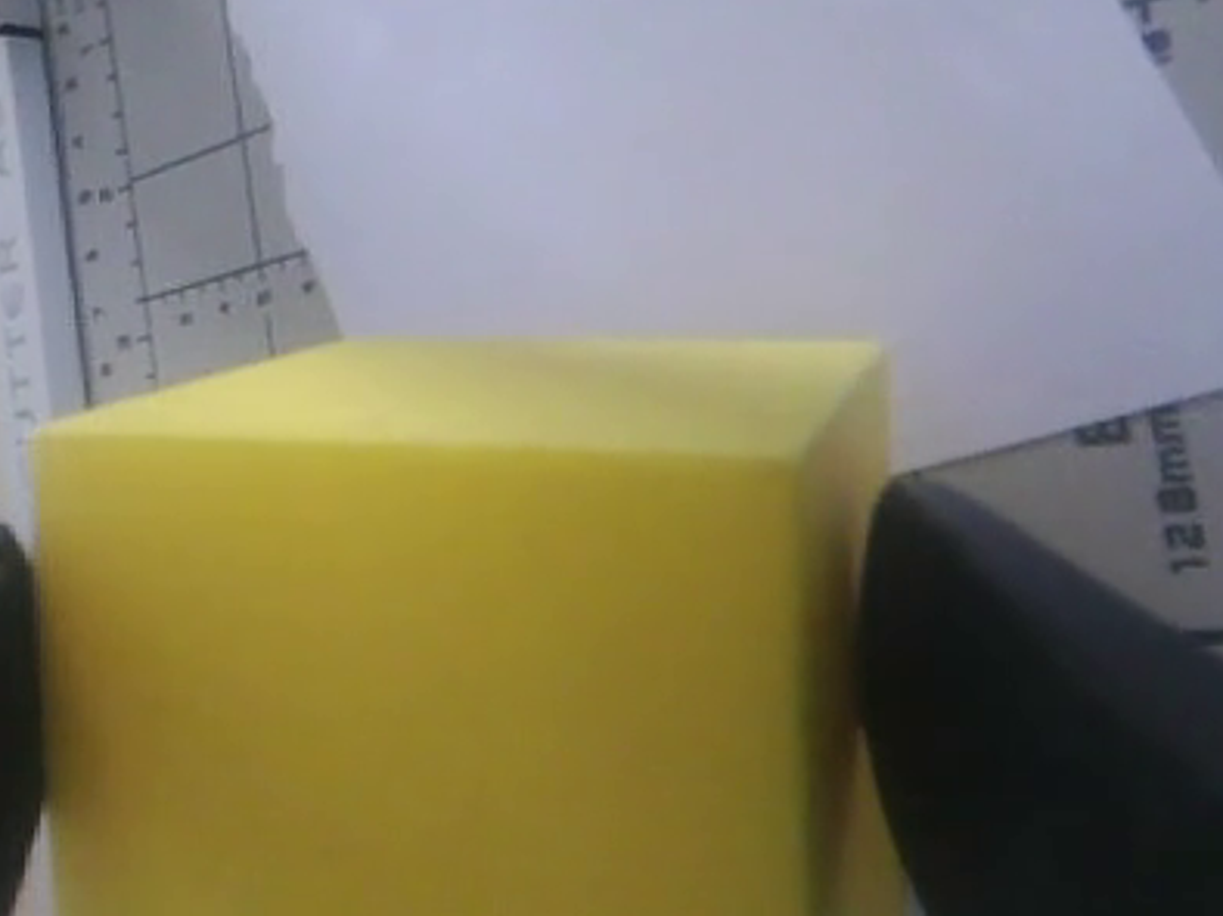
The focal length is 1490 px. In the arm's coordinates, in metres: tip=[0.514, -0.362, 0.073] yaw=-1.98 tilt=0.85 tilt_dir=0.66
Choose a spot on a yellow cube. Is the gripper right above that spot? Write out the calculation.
Yellow cube: at (460, 790)
Spot straight below the gripper: (414, 659)
Error right in the picture: about 0.016 m
Error up in the picture: about -0.004 m
Picture right, in the arm's axes = (cos(yaw), sin(yaw)) = (cos(-1.98), sin(-1.98)) = (-0.398, -0.917)
Picture up, in the arm's axes = (-sin(yaw), cos(yaw)) = (0.917, -0.398)
Move = error right * picture right + error up * picture up = 0.016 * (-0.398, -0.917) + (-0.004) * (0.917, -0.398) = (-0.010, -0.013) m
Target = tip + move = (0.514, -0.362) + (-0.010, -0.013) = (0.504, -0.375) m
Length of the move = sqrt((-0.010)^2 + (-0.013)^2) = 0.016 m
Lined up (within 0.02 m)? 0.016 < 0.02, so yes
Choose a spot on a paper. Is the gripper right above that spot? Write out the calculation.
Paper: at (668, 4)
Spot straight below the gripper: (414, 659)
Error right in the picture: about -0.017 m (measured parallel to the ground, though from here the point appears right of the landing spot)
Error up in the picture: about 0.066 m
Picture right, in the arm's axes = (cos(yaw), sin(yaw)) = (cos(-1.98), sin(-1.98)) = (-0.398, -0.917)
Picture up, in the arm's axes = (-sin(yaw), cos(yaw)) = (0.917, -0.398)
Move = error right * picture right + error up * picture up = -0.017 * (-0.398, -0.917) + 0.066 * (0.917, -0.398) = (0.067, -0.011) m
Target = tip + move = (0.514, -0.362) + (0.067, -0.011) = (0.581, -0.373) m
Length of the move = sqrt(0.067^2 + (-0.011)^2) = 0.068 m
Lined up (within 0.02 m)? 0.068 >= 0.02, so no
